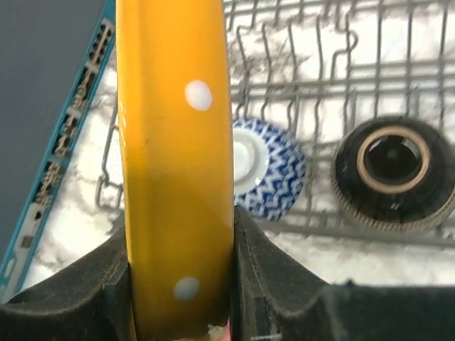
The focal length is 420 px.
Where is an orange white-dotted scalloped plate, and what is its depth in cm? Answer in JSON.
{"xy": [172, 95], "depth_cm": 9.3}
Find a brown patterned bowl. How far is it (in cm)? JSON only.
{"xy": [397, 171], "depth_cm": 33.2}
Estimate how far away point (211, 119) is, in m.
0.096
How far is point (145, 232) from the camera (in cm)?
9.6
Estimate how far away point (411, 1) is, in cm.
43.7
